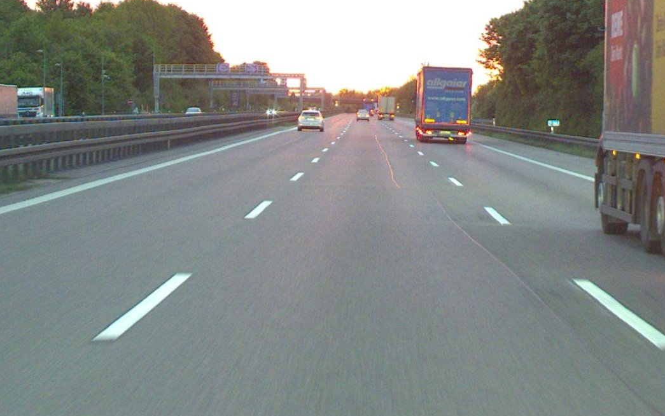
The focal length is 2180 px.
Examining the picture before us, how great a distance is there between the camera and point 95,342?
1511 centimetres

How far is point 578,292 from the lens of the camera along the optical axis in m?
20.1

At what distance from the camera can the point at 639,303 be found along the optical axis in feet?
62.0

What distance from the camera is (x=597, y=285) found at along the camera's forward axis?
21.0 metres
